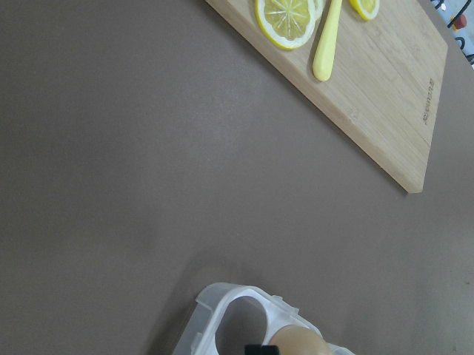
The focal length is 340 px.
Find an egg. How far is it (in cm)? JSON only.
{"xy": [293, 339], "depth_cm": 22.6}
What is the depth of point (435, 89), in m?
0.451
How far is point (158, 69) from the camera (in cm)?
24.1
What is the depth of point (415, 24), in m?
0.438
